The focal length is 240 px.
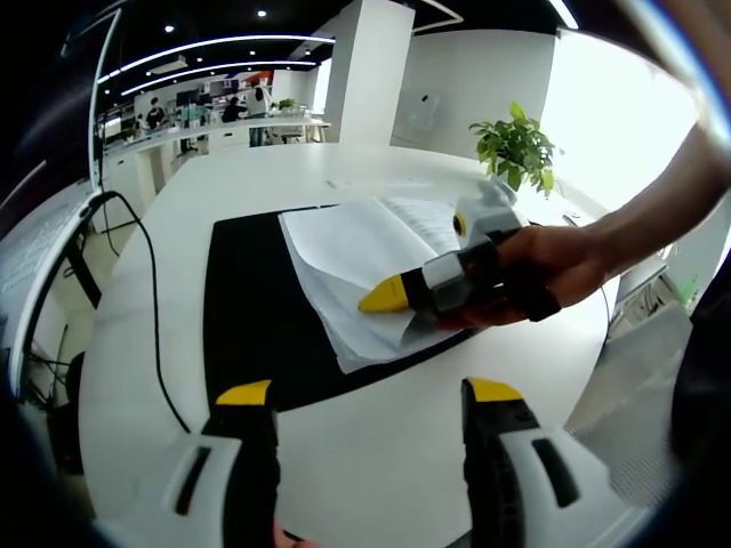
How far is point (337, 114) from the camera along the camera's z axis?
241.0 cm

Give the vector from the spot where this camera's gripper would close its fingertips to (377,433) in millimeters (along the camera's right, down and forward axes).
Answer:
(3, 59, 34)

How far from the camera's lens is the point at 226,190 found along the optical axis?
44.7 cm

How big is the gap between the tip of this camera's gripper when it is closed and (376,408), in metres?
0.067

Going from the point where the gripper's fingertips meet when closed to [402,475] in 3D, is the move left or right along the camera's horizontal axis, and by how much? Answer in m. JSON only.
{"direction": "right", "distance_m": 0.021}

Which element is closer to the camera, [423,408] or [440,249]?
[423,408]

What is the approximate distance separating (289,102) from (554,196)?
16.907ft

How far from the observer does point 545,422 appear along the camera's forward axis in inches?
5.99

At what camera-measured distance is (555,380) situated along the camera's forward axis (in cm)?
19.0

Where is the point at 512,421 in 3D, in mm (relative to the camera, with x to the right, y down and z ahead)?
(53, 54, 64)

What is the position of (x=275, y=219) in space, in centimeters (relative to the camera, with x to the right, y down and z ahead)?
(-15.0, -8.8, 36.4)

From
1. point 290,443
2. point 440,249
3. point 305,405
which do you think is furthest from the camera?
point 440,249

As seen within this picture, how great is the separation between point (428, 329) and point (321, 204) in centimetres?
30.5

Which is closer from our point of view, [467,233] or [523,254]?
[523,254]

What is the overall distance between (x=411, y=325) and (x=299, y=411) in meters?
0.132

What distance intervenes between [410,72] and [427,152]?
2843 mm

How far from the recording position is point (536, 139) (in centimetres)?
65.8

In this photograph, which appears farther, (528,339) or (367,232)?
(367,232)

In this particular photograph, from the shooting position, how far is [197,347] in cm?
17.3

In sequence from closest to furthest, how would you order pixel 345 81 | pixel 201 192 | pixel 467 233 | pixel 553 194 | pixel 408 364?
pixel 408 364 → pixel 467 233 → pixel 201 192 → pixel 553 194 → pixel 345 81

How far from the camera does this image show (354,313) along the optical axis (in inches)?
9.25

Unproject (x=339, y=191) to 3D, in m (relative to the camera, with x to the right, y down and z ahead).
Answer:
(-0.061, -0.177, 0.490)

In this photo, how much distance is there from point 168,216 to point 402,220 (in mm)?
454

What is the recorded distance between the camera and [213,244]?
290mm

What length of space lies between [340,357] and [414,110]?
370.3cm

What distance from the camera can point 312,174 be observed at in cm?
57.3

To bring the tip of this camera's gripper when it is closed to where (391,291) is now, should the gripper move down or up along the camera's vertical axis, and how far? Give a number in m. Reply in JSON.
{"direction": "up", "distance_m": 0.043}
